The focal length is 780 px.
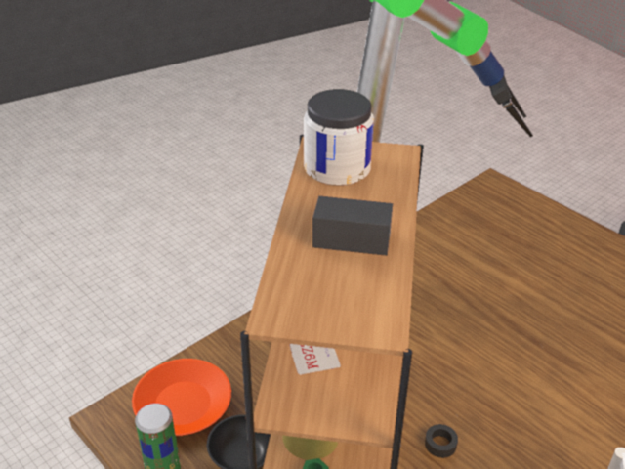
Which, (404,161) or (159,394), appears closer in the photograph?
(404,161)

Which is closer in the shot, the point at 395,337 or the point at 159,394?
the point at 395,337

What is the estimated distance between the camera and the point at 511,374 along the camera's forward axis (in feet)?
4.472

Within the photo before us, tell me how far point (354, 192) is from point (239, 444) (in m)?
0.488

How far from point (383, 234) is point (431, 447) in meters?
0.493

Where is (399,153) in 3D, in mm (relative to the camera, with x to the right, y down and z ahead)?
(120, -111, 1069)

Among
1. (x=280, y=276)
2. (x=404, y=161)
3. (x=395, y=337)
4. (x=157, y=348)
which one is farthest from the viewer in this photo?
(x=157, y=348)

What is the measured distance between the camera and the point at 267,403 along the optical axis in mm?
917

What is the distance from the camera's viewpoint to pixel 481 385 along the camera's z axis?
134.3 centimetres

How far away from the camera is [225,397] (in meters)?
1.294

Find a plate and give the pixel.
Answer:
(186, 393)

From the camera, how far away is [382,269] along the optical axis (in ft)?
2.878

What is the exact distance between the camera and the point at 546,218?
5.657 feet

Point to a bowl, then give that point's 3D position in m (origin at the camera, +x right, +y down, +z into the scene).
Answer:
(233,444), at (-0.125, 0.334, 1.238)

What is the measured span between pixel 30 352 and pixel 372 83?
1806 millimetres

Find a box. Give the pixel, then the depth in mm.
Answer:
(352,225), 876 mm

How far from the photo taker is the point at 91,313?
2738 mm

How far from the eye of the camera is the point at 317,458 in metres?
1.015

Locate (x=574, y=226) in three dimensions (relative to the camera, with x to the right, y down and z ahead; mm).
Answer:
(575, -18, 1703)

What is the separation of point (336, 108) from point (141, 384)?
623mm
